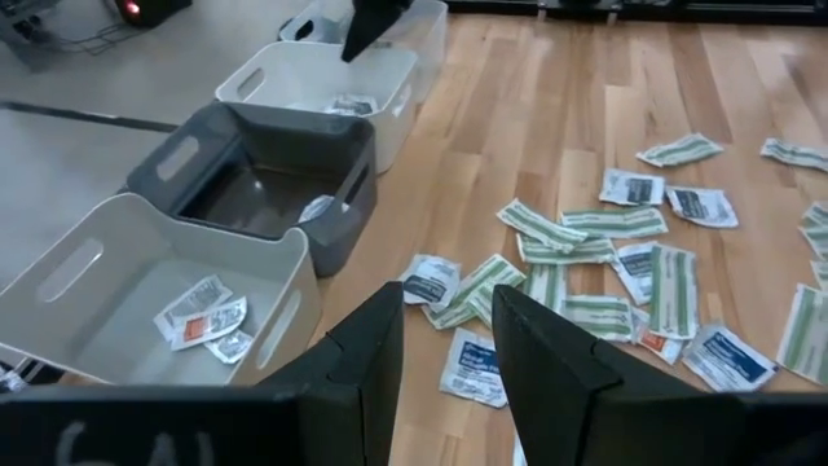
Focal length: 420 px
How far is it from the fingertips to the white packet @ 470,381, in cm? Answer in JSON. Answer: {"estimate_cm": 21}
How far would the fingers have to move in a straight line to touch the white bin @ 84,299, in cm? Answer in JSON. Answer: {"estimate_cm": 36}
Would the green-and-white strip @ 559,237 remain out ahead of the end effector after it moves 10 cm forward? Answer in JSON. Answer: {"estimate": true}
